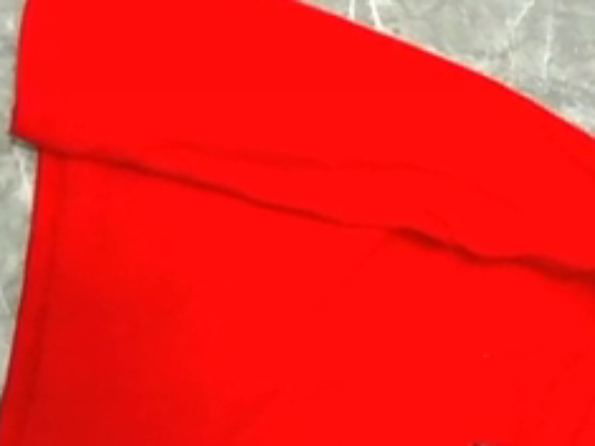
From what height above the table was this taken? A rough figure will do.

The camera is at 325 mm.

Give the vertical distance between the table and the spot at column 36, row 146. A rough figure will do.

It's 0 mm up.

